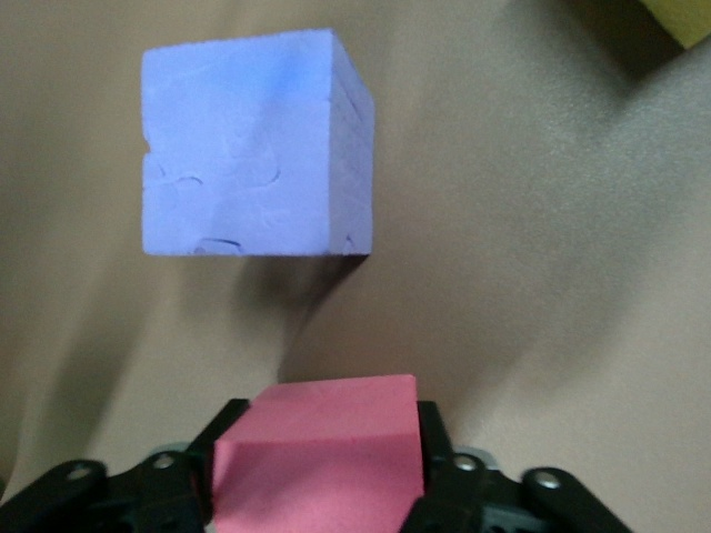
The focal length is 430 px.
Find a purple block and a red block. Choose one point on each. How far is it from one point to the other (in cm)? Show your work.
Purple block: at (250, 146), depth ≈ 12.0 cm
Red block: at (323, 455), depth ≈ 11.4 cm
Gap across the image ≈ 8.7 cm
Depth gap = 12.0 - 11.4 = 0.6 cm
Distance = sqrt(gap across the image^2 + depth gap^2) = sqrt(8.7^2 + 0.6^2) = 8.7 cm
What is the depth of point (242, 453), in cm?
11.7
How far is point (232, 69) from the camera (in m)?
0.121
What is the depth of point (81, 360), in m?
0.203
